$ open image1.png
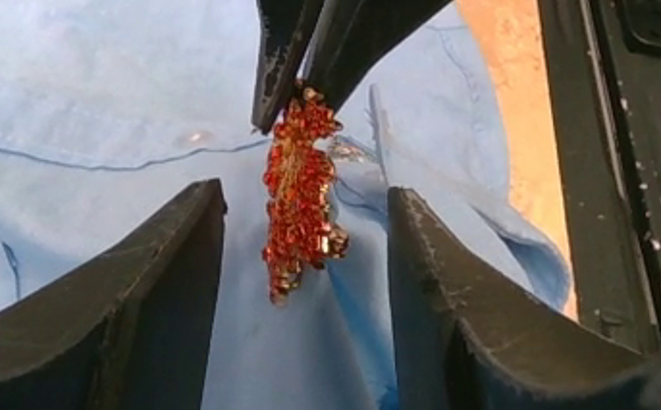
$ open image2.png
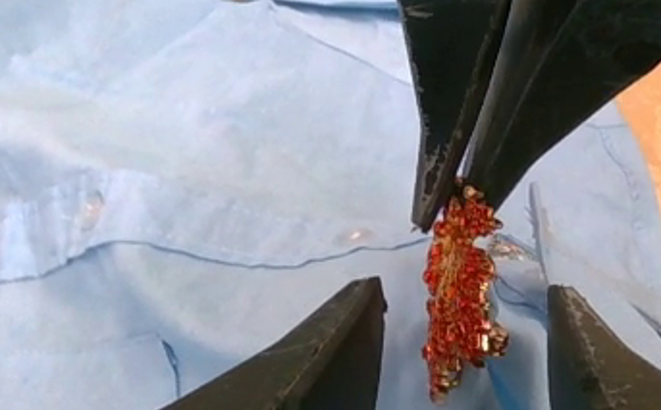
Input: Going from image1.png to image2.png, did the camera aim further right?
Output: no
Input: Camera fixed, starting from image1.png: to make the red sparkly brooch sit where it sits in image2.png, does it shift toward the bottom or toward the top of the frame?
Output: toward the bottom
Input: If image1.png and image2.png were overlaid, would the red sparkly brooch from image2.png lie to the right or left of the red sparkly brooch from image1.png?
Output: right
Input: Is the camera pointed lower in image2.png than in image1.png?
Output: no
